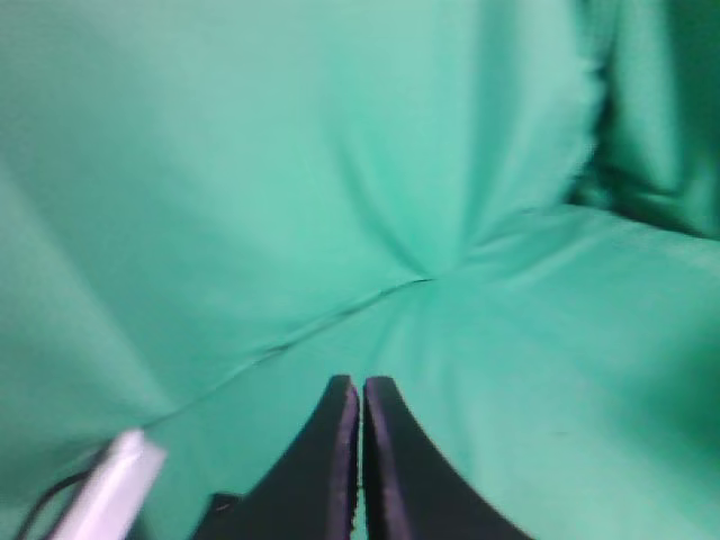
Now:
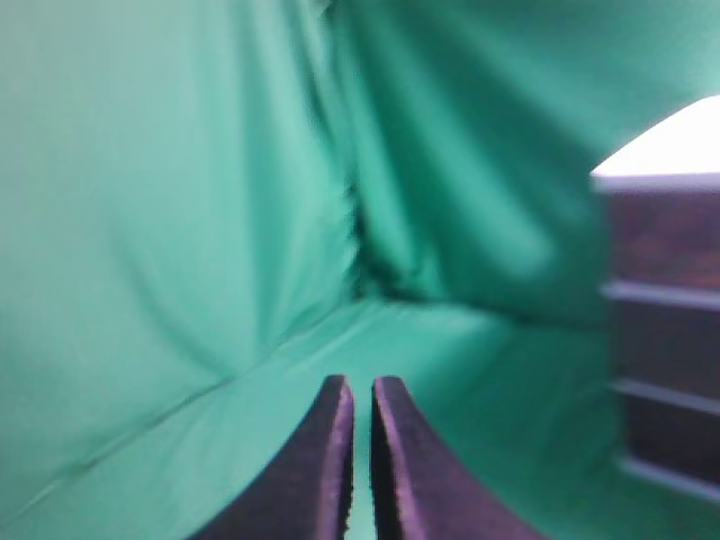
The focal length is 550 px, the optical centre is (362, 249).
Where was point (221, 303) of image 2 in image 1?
[436, 191]
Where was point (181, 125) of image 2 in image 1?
out of view
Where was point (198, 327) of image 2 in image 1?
[407, 219]
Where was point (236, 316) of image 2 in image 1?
[449, 209]
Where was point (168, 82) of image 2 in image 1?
out of view
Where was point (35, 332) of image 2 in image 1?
[238, 212]
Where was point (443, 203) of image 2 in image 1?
out of view
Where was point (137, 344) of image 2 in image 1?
[341, 234]
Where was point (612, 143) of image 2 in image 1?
out of view
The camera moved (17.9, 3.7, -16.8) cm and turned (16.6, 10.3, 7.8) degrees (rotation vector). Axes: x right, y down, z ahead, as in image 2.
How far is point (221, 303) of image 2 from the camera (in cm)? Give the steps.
In image 1: (436, 191)
Lens distortion: small
With the camera's turn undone = (436, 191) rotated by (-16.6, -10.3, -7.8) degrees = (339, 349)
Parallax in x = 339 − 221 = 118 px
Pixels from centre = 339 − 362 = -23 px
Depth = (focal length × move right − pixels from centre × move ahead) ÷ parallax = (550 × 17.9 − (-23) × (-16.8)) ÷ 118 = (9845 − 386.4) ÷ 118 = 9458.6 ÷ 118 = 80.2 cm
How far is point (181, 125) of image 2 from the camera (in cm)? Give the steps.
In image 1: out of view, so can't triangulate
Estimated depth ≈ 71.5 cm
